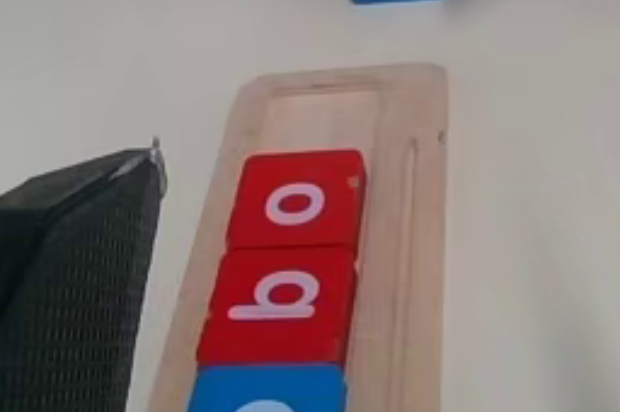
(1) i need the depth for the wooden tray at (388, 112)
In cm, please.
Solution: It's 28.7 cm away.
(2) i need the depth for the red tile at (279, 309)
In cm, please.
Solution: It's 22.5 cm away.
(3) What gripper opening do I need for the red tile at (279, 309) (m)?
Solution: I'd put it at 0.034 m.
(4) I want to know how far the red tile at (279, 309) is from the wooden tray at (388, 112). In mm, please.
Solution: Approximately 80 mm.
